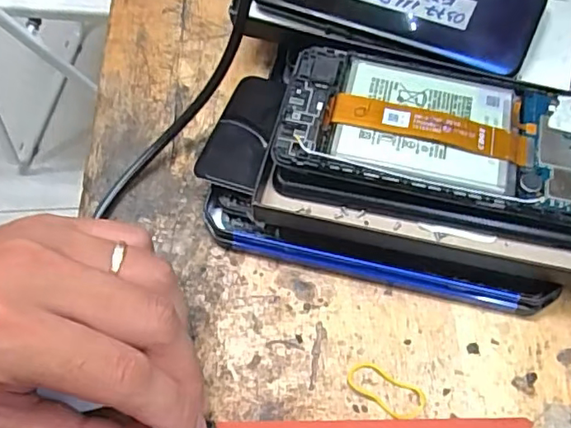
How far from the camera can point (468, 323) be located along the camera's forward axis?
260 millimetres

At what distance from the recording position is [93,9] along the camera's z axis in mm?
780

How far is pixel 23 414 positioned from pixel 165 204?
0.403ft

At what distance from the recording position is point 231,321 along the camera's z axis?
0.877 ft

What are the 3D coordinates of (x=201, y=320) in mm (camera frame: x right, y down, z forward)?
(-39, 51, 269)

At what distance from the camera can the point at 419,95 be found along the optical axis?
27.2cm

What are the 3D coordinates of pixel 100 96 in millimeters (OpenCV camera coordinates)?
(-105, -67, 338)

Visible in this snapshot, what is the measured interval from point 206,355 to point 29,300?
0.290ft

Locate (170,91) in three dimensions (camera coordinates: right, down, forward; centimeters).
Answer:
(-6.5, -7.0, 33.6)

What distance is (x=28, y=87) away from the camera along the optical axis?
127.5cm

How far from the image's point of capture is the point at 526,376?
0.807ft

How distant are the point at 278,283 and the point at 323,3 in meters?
0.16

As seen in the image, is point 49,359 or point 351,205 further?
point 351,205

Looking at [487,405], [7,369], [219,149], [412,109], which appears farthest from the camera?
[219,149]

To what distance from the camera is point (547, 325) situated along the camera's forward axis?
25.6 centimetres

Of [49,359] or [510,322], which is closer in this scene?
[49,359]

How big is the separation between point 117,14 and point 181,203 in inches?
5.59

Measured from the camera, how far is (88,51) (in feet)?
4.67

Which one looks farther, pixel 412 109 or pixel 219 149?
pixel 219 149

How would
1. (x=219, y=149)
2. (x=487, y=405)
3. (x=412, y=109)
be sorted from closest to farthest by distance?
(x=487, y=405) < (x=412, y=109) < (x=219, y=149)

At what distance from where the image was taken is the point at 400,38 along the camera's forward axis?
0.31 metres

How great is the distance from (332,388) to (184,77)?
0.20 m

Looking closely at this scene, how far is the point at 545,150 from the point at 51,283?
21.7 centimetres
